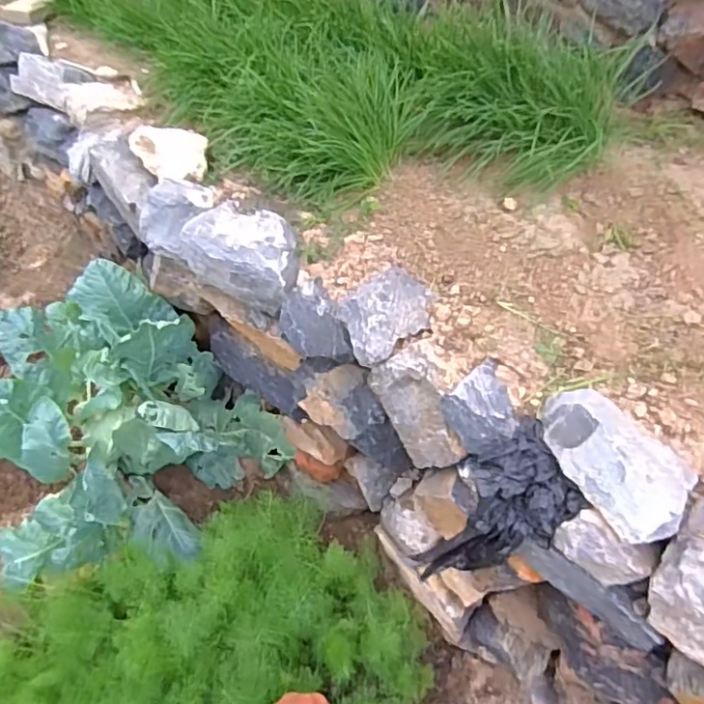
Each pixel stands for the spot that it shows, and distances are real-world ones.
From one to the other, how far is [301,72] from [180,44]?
382mm

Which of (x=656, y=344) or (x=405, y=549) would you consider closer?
(x=656, y=344)

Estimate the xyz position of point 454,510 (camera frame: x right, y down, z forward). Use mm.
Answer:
(162, 256, 981)

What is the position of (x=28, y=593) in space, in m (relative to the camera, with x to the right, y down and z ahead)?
(-0.699, 0.519, 1.246)

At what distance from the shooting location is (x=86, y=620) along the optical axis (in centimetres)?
109.0

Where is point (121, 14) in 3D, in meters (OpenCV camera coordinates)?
(-0.686, -0.996, 1.678)

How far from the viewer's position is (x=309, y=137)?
3.835 ft

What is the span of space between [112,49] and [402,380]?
4.585 ft

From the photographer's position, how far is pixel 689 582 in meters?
0.735

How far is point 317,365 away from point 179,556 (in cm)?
50.6

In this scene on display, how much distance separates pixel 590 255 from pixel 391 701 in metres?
0.903

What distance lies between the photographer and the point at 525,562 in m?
0.936

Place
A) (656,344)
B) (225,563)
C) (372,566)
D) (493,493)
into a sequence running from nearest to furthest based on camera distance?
(493,493), (656,344), (225,563), (372,566)

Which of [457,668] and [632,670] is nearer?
[632,670]

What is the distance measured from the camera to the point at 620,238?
122.5 cm

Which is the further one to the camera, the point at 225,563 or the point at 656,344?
the point at 225,563

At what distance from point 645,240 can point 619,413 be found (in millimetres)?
517

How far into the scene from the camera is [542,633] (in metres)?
1.100

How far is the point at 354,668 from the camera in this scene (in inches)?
43.78

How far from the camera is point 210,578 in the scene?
112.6 cm

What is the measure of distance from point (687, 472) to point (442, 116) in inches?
32.83

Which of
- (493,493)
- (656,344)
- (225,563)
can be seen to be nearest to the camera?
(493,493)

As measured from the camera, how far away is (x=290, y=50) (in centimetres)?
135.3
